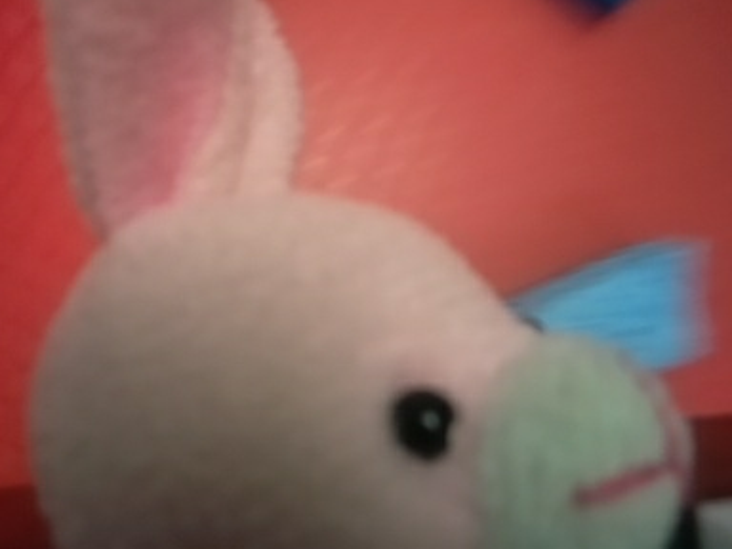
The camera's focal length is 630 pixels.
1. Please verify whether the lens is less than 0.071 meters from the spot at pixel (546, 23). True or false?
false
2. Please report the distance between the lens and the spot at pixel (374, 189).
~0.149 meters
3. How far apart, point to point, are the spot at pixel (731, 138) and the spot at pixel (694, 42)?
~0.027 meters
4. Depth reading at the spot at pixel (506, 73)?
~0.155 meters
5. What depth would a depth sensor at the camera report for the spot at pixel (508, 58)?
~0.155 meters
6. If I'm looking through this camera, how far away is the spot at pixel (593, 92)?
~0.158 meters
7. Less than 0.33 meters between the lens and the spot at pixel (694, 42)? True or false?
true
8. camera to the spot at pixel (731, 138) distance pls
~0.163 meters
